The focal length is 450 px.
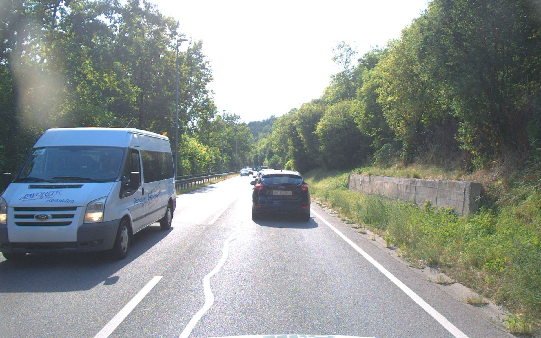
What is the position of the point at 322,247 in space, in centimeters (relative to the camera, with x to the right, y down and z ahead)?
(92, 150, 885)

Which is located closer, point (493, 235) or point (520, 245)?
point (520, 245)

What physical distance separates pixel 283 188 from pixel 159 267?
6.60 metres

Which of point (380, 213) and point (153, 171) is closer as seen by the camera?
point (153, 171)

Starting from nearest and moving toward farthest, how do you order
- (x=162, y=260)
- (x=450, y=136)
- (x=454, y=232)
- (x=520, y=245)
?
(x=520, y=245) → (x=162, y=260) → (x=454, y=232) → (x=450, y=136)

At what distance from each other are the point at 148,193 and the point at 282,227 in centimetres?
362

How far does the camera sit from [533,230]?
8.02 metres

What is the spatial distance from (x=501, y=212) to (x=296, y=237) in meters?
4.33

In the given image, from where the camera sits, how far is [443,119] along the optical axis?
18.1 meters

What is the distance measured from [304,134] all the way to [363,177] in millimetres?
26230

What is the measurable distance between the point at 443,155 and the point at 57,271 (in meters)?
15.2

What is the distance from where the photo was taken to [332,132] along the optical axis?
126ft

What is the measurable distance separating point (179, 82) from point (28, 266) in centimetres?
3087

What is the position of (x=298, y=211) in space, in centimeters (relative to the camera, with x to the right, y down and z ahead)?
(69, 123, 1312)

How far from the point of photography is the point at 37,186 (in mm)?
19782

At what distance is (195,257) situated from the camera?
25.4 feet

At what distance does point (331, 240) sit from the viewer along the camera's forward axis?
974 cm

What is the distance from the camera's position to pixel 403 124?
22150mm

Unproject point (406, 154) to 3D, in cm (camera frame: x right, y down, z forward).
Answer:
(658, -55, 2279)

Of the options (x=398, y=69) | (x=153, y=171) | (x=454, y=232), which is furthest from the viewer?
(x=398, y=69)

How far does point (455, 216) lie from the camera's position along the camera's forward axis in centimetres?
1029

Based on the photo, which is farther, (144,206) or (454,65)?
(454,65)

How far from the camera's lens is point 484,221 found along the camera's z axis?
935cm
